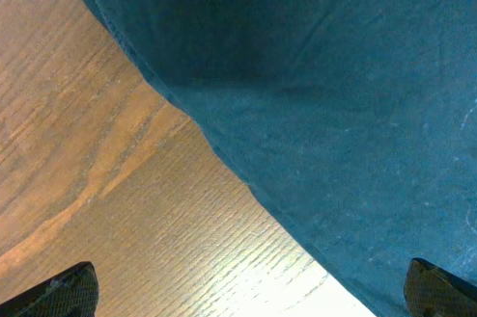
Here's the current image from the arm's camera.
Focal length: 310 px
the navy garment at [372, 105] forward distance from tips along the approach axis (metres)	0.150
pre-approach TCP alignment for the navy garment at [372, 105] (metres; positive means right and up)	[0.087, 0.022]
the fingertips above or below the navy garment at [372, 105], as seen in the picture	below
